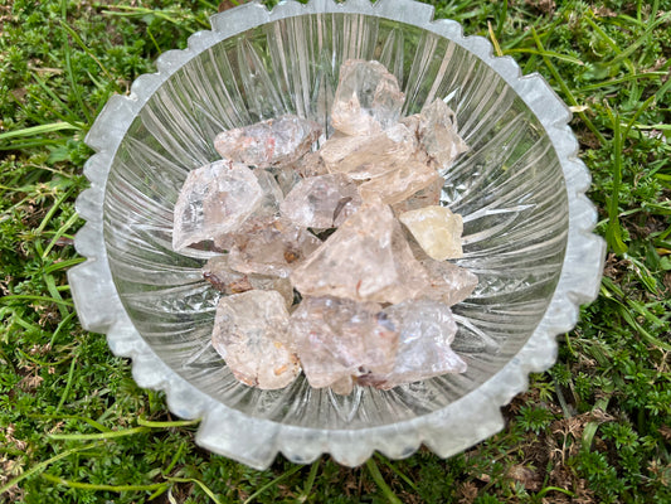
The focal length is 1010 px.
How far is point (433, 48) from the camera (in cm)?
39.6
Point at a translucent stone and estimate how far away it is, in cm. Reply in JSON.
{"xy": [364, 261], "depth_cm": 33.3}
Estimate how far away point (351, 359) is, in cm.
33.5
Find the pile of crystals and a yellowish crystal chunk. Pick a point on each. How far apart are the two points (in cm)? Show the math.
Pile of crystals: pixel (334, 242), depth ≈ 34.3 cm
Yellowish crystal chunk: pixel (436, 231), depth ≈ 35.8 cm
Difference across the image ≈ 3.6 cm
Depth difference = 35.8 - 34.3 = 1.5 cm
Straight-line distance = √(difference across the image² + depth difference²) = √(3.6² + 1.5²) = 3.9 cm
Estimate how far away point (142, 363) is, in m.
0.33
